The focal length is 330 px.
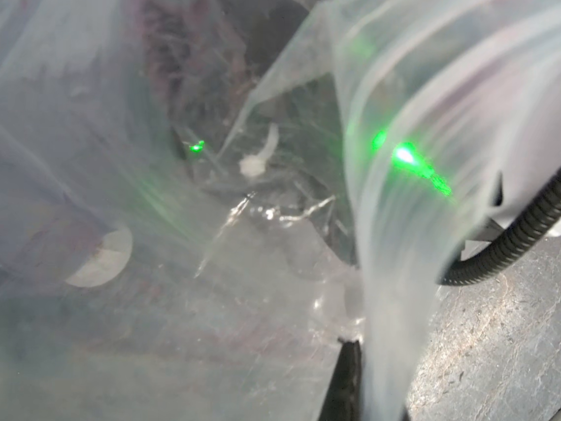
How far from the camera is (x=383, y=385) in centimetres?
7.8

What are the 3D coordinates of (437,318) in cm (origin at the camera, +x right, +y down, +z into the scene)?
(13.6, 8.8, 27.3)

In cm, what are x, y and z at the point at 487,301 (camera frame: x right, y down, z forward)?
(18.5, 7.7, 27.1)

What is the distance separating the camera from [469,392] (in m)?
0.26

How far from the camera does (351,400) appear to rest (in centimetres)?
7.3

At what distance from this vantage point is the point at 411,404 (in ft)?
0.87

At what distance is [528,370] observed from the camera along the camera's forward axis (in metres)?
0.26

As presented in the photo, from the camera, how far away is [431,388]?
0.874 ft

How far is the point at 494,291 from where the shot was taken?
10.68 inches

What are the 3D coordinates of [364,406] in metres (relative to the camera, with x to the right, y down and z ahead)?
(0.019, 0.039, 0.072)

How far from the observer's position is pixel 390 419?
0.07 m

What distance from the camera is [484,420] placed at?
25.9cm
